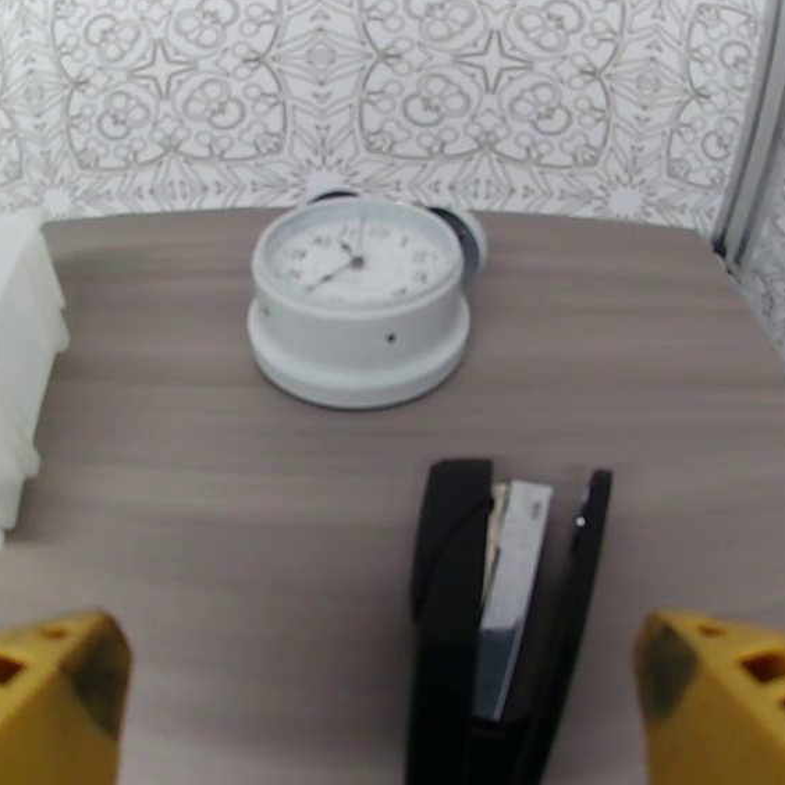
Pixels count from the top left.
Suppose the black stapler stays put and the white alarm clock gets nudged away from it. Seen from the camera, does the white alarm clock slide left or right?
left

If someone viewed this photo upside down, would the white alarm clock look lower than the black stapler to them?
yes

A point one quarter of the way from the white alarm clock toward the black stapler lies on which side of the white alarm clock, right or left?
right

